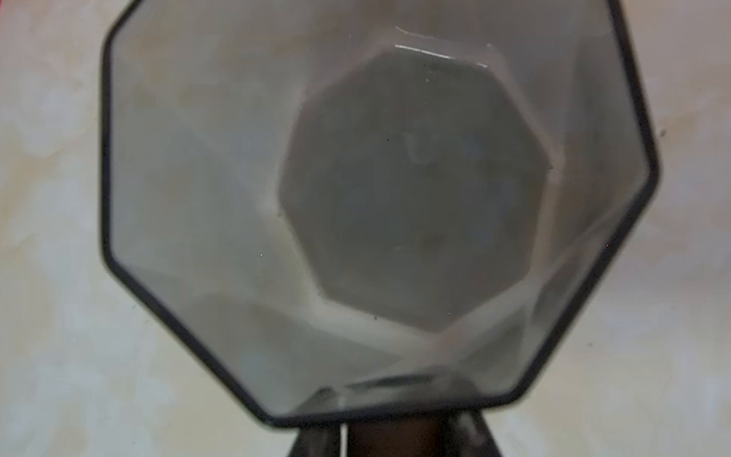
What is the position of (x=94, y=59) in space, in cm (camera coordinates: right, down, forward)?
(-10.1, -6.0, 19.0)

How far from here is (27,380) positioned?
0.631ft

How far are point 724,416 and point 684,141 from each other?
0.073 m

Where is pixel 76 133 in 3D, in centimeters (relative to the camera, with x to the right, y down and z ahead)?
(-10.5, -3.4, 19.1)

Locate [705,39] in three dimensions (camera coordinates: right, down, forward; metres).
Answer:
(0.107, -0.056, 0.149)

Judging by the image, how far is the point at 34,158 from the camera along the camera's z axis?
19.4 centimetres

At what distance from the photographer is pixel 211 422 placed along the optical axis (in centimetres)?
17.9

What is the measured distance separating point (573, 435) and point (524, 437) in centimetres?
1.4

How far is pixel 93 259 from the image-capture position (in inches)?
7.43

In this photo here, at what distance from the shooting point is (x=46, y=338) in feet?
0.628

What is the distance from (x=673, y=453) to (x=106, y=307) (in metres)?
0.181

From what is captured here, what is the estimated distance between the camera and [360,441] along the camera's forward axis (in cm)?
8.7

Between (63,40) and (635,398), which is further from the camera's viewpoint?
(63,40)

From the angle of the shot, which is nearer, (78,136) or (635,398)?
(635,398)

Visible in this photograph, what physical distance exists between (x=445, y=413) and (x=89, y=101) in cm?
17.2

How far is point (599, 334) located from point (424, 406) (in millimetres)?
94

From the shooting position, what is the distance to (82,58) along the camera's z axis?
0.627 feet

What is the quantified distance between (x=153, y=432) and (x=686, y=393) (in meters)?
0.162

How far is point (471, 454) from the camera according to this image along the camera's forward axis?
0.072 metres

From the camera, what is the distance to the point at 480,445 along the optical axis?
73 mm
